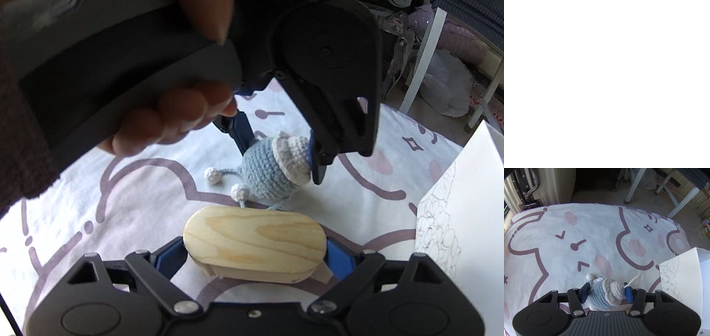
Operator: How far away does the flower line drawing @ 670,281 sit from the point where this was shot? (in inches)
Robot: 7.1 in
Operator: Which is at a greater distance from the camera, the point at 572,312 or the cartoon-print cloth @ 581,245?
Robot: The cartoon-print cloth @ 581,245
Operator: Please report the distance between the lens and the point at 608,222. (in inches)
Robot: 9.0 in
Operator: I'd like the distance from the camera to the point at 680,236. (in inches)
Robot: 11.3 in
Operator: What is the true 3D distance from the flower line drawing @ 670,281 to the point at 608,222? (in inches)
Robot: 8.1 in
